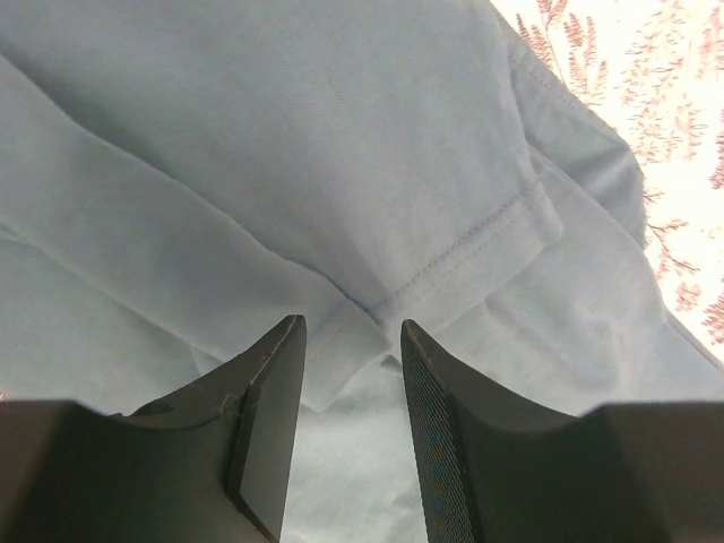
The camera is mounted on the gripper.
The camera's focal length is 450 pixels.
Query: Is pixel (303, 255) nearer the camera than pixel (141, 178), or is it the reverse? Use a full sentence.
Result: Between pixel (303, 255) and pixel (141, 178), the lens is nearest to pixel (141, 178).
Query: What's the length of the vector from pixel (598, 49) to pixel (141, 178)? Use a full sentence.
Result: Taking depth into account, pixel (598, 49) and pixel (141, 178) are 177mm apart.
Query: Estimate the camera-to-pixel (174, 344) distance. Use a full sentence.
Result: Pixel (174, 344) sits 164mm from the camera.
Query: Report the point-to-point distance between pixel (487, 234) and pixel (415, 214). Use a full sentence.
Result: The distance of pixel (487, 234) from pixel (415, 214) is about 30mm.
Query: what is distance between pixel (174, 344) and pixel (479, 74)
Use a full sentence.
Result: The estimated distance from pixel (479, 74) to pixel (174, 344) is 147mm.
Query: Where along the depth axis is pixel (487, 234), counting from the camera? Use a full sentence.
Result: The camera is separated from pixel (487, 234) by 168mm.
